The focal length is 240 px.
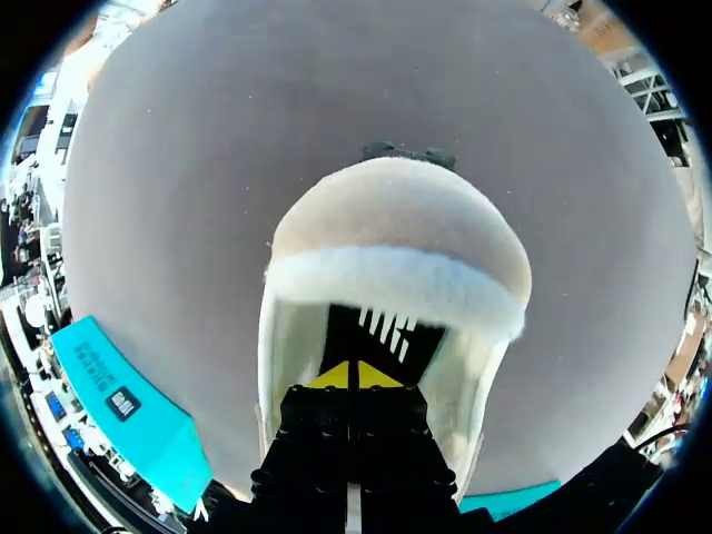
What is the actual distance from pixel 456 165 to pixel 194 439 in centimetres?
48.2

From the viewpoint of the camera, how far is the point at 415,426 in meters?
0.065

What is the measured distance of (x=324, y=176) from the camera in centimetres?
13.6

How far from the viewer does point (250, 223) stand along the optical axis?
150 mm

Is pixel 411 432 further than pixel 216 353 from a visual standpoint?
No

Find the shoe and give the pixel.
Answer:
[401,223]

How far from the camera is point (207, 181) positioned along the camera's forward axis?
147 mm

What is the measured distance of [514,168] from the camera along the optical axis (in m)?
0.117

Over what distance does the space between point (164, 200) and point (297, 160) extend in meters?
0.140

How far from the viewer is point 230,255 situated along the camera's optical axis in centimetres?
15.9

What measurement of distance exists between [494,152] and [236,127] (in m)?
0.181

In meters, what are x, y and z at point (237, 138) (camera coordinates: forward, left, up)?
(0.136, 0.085, 0.098)

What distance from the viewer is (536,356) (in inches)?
5.74

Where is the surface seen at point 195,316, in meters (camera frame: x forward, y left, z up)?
(0.180, 0.148, -0.041)

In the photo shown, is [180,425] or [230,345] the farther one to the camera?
[180,425]

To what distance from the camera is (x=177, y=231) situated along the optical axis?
16.2 centimetres

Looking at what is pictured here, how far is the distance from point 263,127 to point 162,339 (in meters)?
0.251

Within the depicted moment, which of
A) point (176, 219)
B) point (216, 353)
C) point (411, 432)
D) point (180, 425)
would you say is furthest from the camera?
point (180, 425)
